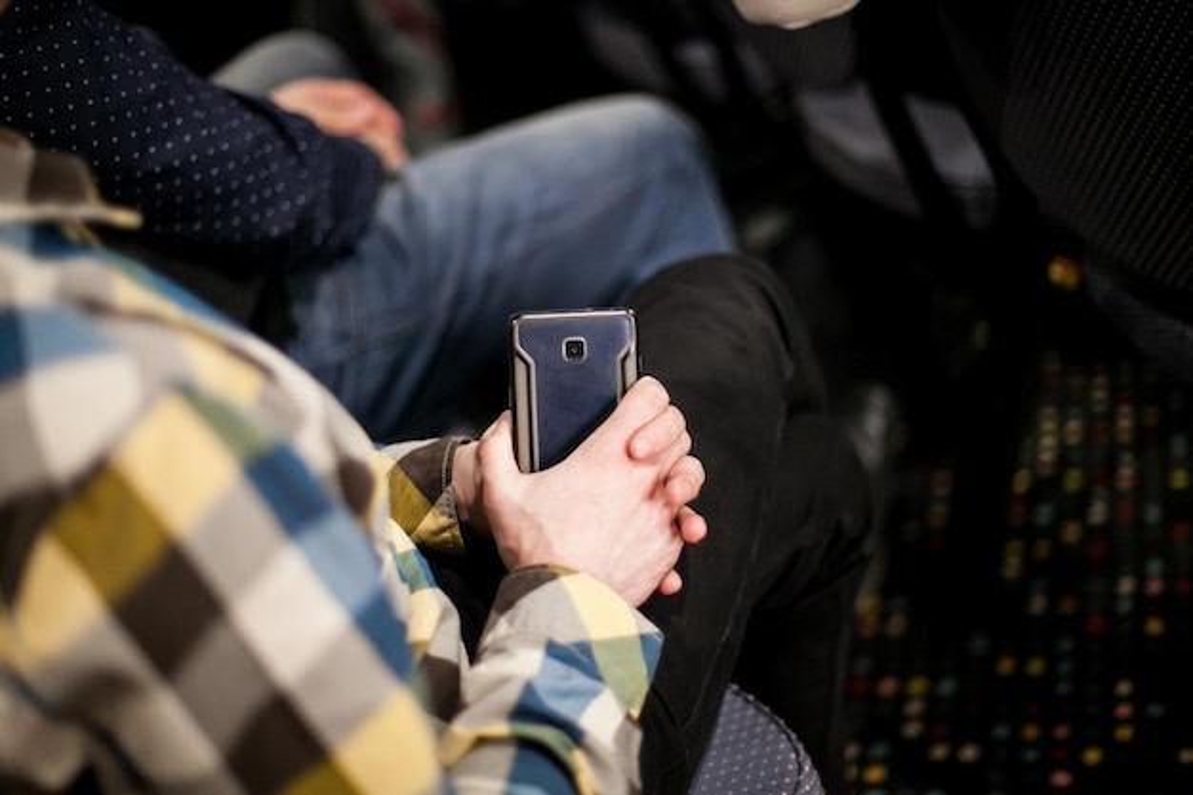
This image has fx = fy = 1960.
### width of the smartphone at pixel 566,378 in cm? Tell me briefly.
Roughly 8 centimeters.

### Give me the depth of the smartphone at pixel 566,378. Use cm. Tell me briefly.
Somewhere near 123 centimeters.

